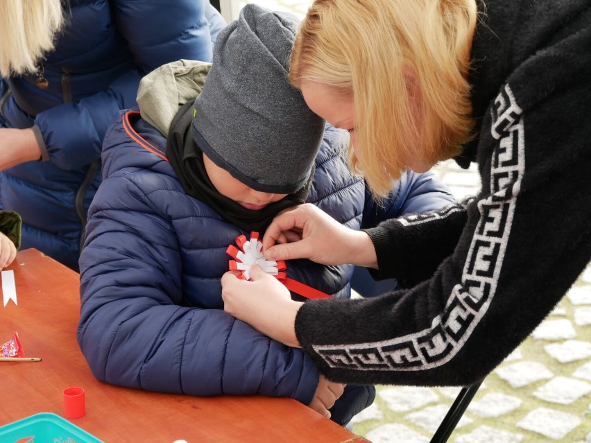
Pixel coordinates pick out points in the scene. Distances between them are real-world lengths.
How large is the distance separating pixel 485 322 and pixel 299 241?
0.53 m

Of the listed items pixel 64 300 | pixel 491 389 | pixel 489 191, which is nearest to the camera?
pixel 489 191

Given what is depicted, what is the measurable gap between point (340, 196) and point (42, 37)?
76 centimetres

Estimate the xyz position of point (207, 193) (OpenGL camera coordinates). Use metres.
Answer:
(-0.18, 0.06, -1.45)

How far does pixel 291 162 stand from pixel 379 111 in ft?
1.20

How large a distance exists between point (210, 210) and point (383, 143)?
0.48 m

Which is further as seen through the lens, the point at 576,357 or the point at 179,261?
the point at 576,357

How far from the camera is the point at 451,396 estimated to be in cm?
293

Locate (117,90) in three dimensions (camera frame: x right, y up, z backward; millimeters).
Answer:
(-461, 340, -1845)

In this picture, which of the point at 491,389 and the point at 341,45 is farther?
the point at 491,389

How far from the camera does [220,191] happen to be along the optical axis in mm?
1460

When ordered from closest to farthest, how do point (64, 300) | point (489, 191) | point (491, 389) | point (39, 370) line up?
1. point (489, 191)
2. point (39, 370)
3. point (64, 300)
4. point (491, 389)

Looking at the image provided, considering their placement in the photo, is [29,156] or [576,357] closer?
[29,156]

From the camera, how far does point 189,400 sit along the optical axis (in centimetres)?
123

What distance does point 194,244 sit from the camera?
57.1 inches

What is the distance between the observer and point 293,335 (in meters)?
1.23

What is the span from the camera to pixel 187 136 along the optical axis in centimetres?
149

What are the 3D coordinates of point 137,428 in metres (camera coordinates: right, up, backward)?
(-0.25, -0.33, -1.14)

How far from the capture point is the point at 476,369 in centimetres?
106

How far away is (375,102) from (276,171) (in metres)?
0.39

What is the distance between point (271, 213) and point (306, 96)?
0.36m

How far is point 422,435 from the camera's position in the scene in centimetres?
269

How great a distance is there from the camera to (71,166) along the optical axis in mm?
1828
